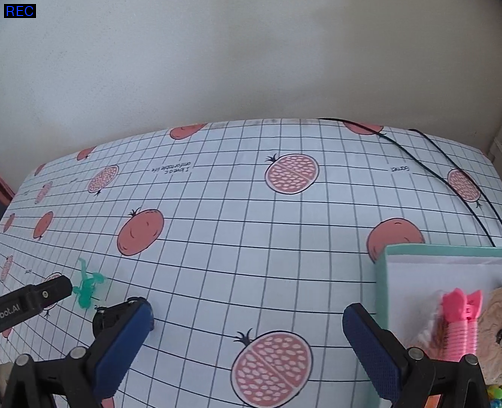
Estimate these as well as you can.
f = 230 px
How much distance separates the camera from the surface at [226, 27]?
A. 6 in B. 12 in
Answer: B.
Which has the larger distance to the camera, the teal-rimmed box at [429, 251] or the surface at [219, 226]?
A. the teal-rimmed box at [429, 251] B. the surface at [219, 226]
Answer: B.
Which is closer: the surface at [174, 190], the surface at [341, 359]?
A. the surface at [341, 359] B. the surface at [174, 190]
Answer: A.
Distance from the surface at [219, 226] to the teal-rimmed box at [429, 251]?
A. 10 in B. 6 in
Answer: A.
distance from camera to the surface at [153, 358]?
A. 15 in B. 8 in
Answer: B.
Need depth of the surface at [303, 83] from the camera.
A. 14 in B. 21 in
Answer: A.
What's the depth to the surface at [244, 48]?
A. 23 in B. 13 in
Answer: B.
